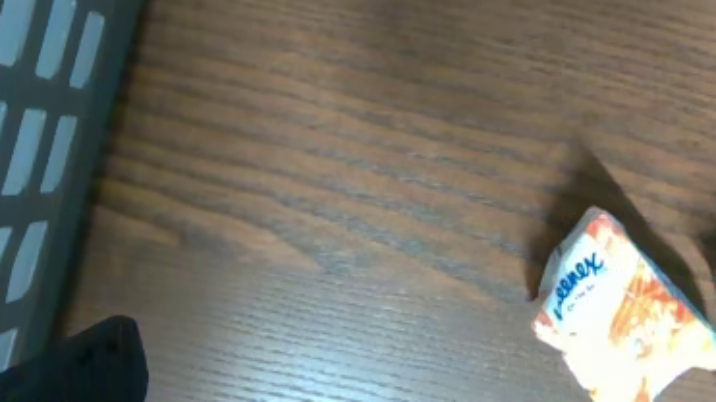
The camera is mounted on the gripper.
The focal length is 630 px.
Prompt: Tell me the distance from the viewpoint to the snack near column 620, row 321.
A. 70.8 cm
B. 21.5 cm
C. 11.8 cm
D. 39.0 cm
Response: B

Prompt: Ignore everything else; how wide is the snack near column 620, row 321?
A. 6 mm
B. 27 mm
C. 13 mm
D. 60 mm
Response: D

